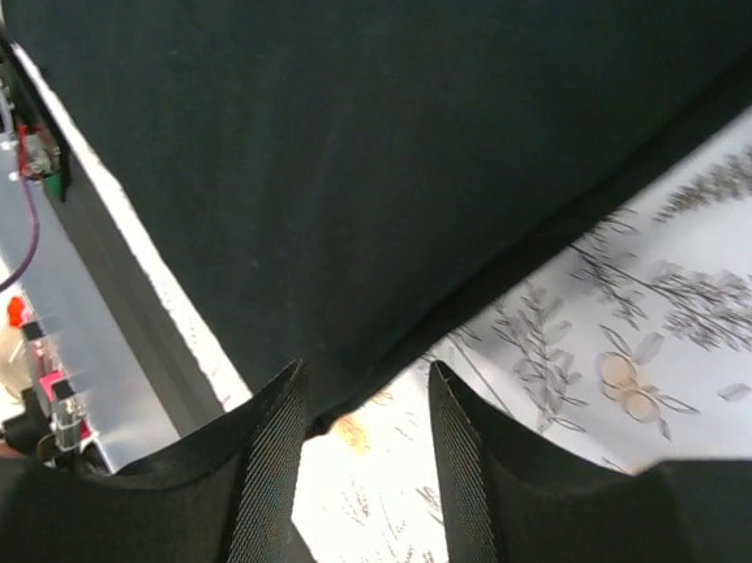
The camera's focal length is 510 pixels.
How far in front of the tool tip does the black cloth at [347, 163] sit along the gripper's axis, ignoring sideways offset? 38 millimeters
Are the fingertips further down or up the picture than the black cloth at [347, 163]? down
